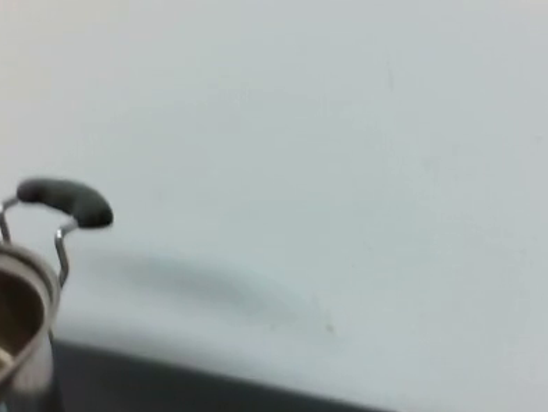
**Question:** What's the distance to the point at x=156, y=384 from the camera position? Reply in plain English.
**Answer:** I'd estimate 57.2 cm.

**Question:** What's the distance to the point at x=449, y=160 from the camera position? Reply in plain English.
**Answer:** I'd estimate 47.0 cm.

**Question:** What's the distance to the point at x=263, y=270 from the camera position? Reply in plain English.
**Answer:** I'd estimate 55.2 cm.

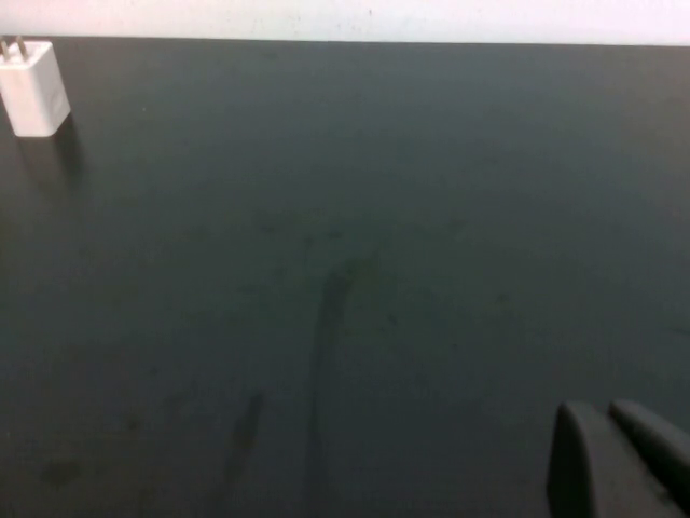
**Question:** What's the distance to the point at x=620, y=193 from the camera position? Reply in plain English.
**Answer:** I'd estimate 44.2 cm.

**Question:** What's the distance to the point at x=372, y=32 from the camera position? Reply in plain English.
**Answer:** I'd estimate 62.9 cm.

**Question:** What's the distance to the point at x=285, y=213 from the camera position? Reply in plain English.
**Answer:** I'd estimate 41.2 cm.

